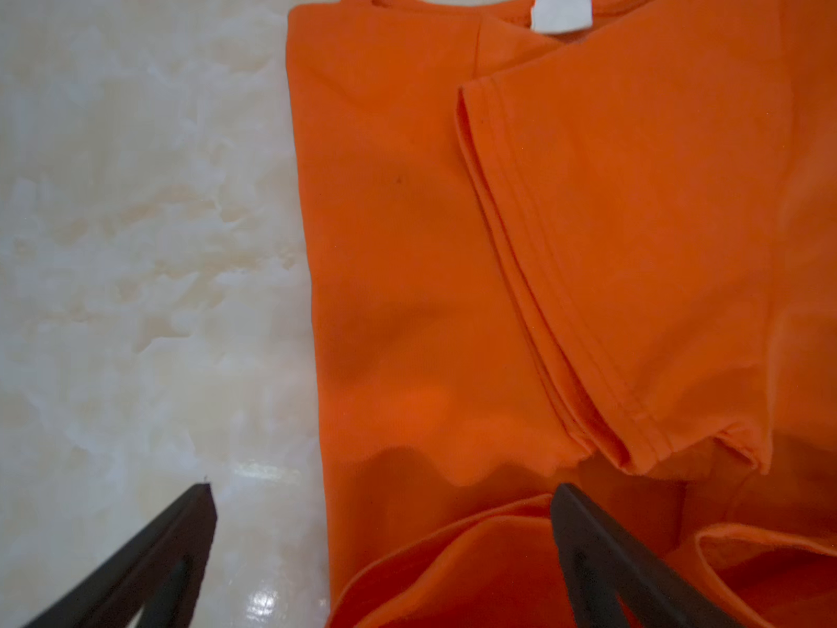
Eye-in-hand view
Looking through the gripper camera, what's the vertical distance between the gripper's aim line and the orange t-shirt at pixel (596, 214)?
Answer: Up by 55 millimetres.
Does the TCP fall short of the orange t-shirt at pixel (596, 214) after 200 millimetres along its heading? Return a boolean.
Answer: False
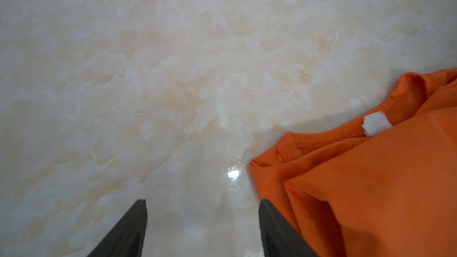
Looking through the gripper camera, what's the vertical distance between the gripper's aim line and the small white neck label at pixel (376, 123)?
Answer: Up by 5 millimetres.
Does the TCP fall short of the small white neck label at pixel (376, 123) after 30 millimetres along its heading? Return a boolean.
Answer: True
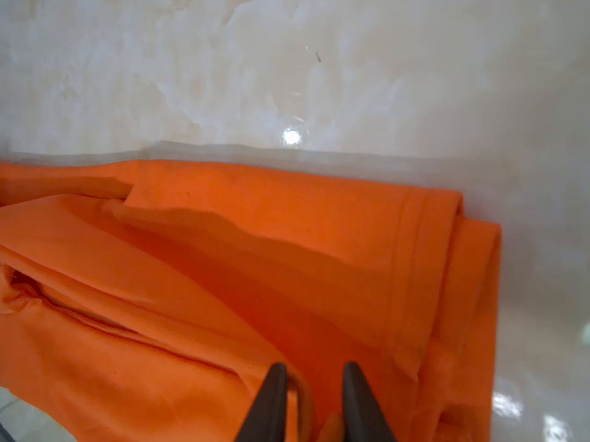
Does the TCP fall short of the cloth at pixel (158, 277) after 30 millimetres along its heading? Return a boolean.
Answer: True
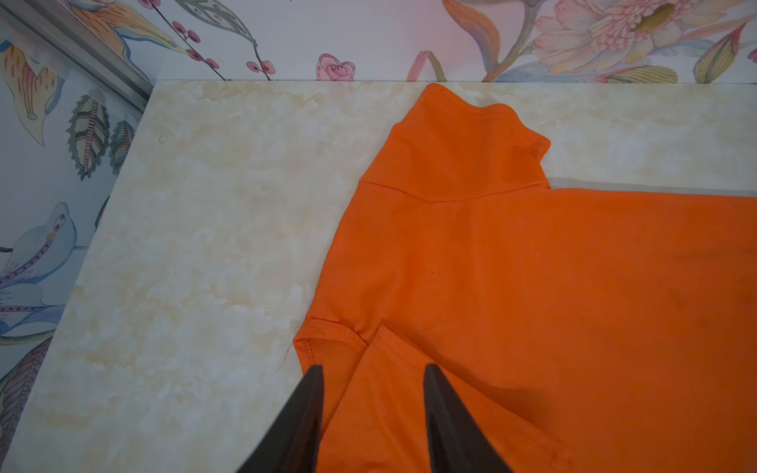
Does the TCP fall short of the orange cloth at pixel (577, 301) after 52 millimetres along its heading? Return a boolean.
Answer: True
